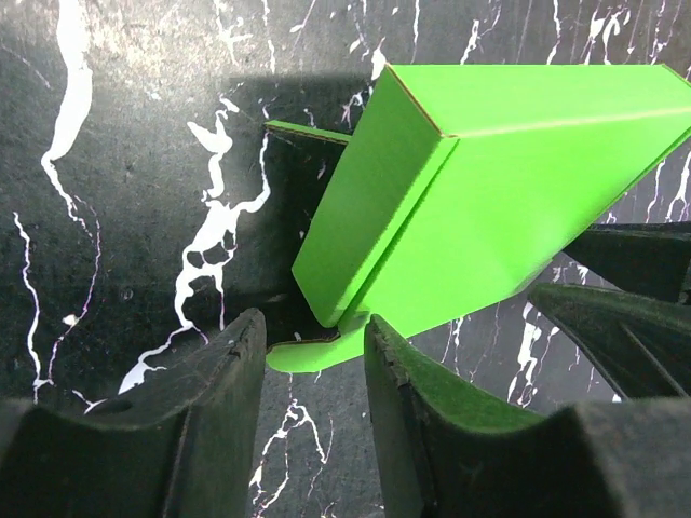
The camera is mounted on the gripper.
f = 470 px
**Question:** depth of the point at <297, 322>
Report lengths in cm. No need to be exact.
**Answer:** 17 cm

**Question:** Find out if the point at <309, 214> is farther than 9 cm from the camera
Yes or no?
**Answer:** yes

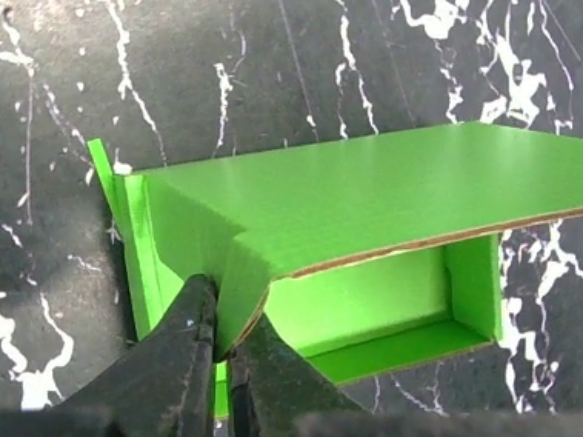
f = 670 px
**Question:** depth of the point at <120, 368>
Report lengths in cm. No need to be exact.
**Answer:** 9 cm

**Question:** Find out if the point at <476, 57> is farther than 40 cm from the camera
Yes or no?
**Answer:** no

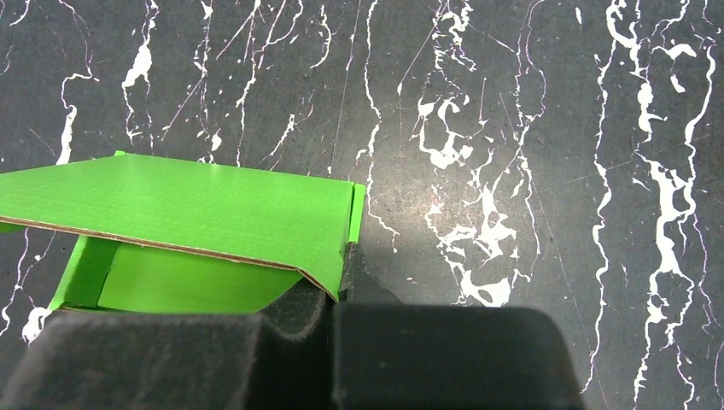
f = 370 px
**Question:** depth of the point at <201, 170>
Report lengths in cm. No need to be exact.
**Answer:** 19 cm

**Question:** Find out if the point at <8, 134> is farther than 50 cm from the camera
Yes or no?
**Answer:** no

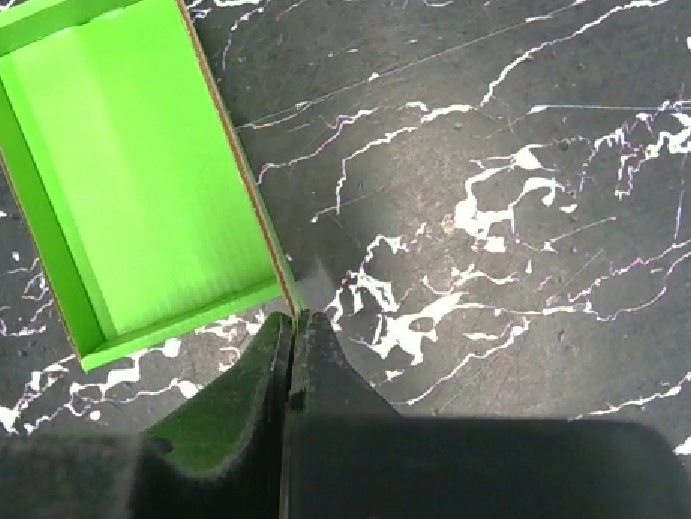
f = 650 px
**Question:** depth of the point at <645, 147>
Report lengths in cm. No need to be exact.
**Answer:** 25 cm

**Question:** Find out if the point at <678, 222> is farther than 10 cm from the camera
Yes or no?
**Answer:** yes

